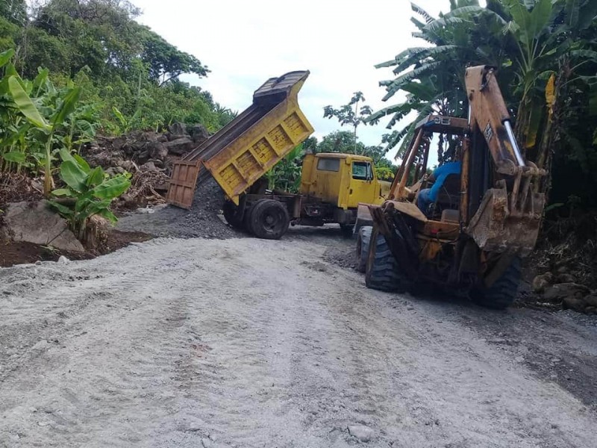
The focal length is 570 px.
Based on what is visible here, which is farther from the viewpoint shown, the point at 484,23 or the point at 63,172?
the point at 484,23

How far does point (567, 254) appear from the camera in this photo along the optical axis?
11164mm

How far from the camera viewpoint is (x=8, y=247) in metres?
7.60

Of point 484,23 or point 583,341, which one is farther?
point 484,23

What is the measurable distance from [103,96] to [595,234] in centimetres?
2019

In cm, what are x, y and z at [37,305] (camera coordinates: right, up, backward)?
(-252, -79, -553)

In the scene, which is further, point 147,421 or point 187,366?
point 187,366

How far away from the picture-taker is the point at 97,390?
3.89 meters

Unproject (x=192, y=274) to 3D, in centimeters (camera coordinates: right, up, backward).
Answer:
(-144, -69, -779)

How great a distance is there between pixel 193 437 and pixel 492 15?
10376 mm

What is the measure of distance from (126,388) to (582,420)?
3299 millimetres

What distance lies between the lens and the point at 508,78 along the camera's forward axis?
39.5 feet

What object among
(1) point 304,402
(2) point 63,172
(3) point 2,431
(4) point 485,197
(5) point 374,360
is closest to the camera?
(3) point 2,431

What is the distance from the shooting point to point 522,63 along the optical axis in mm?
11500

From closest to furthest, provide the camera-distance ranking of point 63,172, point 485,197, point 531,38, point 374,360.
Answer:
1. point 374,360
2. point 485,197
3. point 63,172
4. point 531,38

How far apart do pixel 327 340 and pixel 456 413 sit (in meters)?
1.66

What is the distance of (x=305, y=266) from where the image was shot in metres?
10.2

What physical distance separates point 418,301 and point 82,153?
41.2 feet

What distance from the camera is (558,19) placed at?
39.3 ft

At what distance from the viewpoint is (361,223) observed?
11.9 m

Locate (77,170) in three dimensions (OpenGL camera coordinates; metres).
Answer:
(-3.11, 0.75, -8.07)

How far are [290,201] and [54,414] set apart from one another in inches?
447

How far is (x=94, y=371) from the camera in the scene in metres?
4.16
